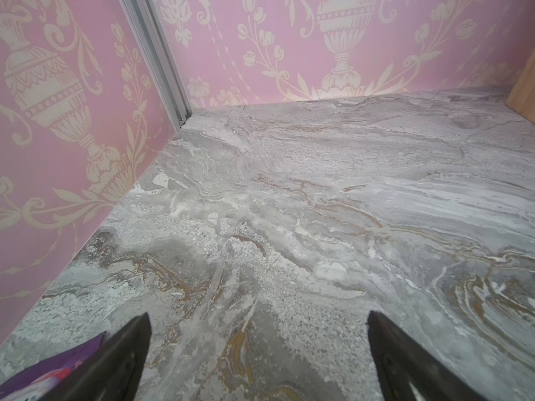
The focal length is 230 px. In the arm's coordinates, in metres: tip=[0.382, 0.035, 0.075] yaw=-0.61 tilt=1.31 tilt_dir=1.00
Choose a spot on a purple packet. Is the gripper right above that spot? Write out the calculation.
Purple packet: at (55, 368)
Going straight down, the gripper lands at: (271, 371)
Offset right in the image ≈ -0.140 m
Offset up in the image ≈ 0.006 m
Image right, in the arm's axes = (cos(yaw), sin(yaw)) = (cos(-0.61), sin(-0.61)) = (0.820, -0.573)
Image up, in the arm's axes = (-sin(yaw), cos(yaw)) = (0.573, 0.820)
Move = offset right · image right + offset up · image up = -0.140 · (0.820, -0.573) + 0.006 · (0.573, 0.820) = (-0.111, 0.085) m
New position = tip + move = (0.382, 0.035) + (-0.111, 0.085) = (0.271, 0.120) m
Length of the move = √((-0.111)² + 0.085²) = 0.140 m
Lined up (within 0.02 m)? 0.140 ≥ 0.02, so no
